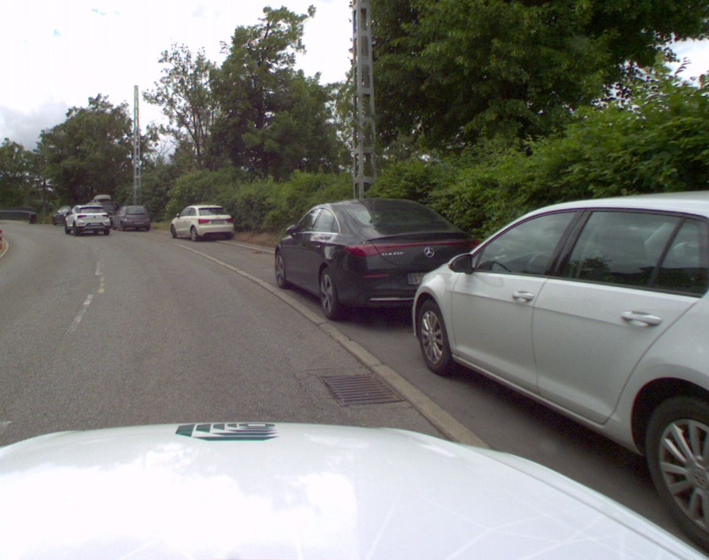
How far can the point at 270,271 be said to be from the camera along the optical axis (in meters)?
12.9

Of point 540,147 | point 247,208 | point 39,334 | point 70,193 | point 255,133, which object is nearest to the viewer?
point 39,334

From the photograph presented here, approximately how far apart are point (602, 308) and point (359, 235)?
4.10 m

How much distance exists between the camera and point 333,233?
25.3ft

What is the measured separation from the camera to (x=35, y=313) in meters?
7.99

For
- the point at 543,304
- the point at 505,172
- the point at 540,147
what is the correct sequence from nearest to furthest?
1. the point at 543,304
2. the point at 540,147
3. the point at 505,172

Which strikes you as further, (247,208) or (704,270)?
(247,208)

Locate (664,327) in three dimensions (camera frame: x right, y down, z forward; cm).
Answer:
(131, 18, 312)

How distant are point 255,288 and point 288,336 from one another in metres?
3.89

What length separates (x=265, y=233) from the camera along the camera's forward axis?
68.8 ft

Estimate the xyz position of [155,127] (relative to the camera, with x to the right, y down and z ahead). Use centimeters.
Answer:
(-1659, -1233, 4699)

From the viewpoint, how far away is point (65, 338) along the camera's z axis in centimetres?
658

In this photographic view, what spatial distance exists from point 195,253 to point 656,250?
52.4 ft

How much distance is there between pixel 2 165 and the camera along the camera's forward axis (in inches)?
2325

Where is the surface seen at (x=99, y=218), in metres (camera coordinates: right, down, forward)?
(-12.51, -2.82, 27.66)

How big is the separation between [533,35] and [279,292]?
24.1 ft

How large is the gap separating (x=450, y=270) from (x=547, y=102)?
8.47 m

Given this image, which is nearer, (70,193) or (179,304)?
(179,304)

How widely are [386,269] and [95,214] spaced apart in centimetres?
2447

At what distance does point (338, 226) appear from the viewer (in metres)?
7.62

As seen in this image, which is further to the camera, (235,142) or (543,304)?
(235,142)

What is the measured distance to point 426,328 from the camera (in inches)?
218

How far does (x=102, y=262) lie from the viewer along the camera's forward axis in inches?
595
